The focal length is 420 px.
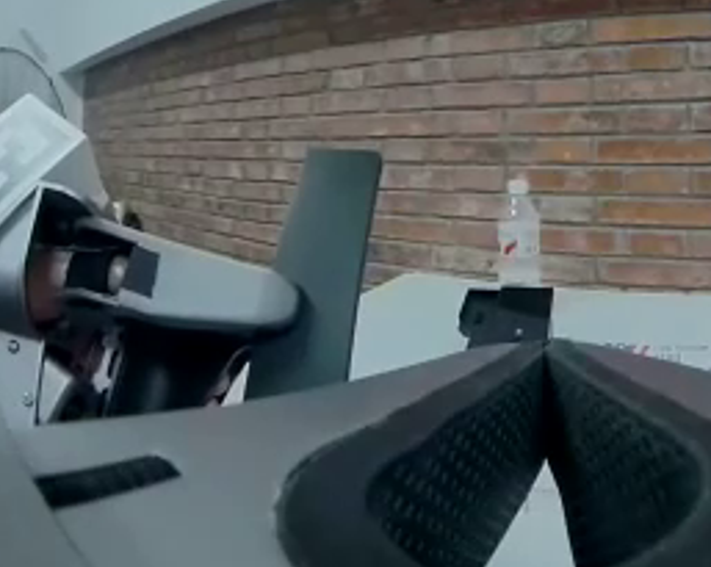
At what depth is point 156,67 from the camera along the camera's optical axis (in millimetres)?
1661

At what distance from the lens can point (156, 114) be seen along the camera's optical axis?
1714 millimetres

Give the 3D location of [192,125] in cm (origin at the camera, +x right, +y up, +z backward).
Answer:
(-61.6, 52.1, -152.8)

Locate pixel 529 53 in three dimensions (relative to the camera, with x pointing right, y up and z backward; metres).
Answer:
(0.314, 0.440, -0.678)

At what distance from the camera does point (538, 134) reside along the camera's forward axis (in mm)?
717

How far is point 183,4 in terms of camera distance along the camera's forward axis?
119.5 centimetres

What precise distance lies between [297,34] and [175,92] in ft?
2.37

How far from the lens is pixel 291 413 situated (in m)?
0.09

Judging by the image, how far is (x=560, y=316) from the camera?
2.158 ft

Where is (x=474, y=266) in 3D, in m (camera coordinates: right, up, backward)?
(0.249, 0.029, -0.897)

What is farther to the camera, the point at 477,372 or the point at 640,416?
the point at 477,372

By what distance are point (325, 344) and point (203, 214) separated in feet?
4.93

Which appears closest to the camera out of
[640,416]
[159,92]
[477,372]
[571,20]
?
[640,416]

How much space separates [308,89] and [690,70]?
0.94 m

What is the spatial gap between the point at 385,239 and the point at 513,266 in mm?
424

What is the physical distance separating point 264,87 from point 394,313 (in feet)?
2.72

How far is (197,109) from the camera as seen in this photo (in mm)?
1484

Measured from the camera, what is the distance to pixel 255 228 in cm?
137.8

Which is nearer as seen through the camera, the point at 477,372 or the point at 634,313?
the point at 477,372

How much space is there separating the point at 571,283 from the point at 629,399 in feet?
2.54

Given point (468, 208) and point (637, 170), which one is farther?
point (468, 208)

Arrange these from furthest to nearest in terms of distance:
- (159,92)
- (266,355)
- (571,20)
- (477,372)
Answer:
(159,92), (571,20), (266,355), (477,372)

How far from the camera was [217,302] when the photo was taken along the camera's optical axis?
193 millimetres
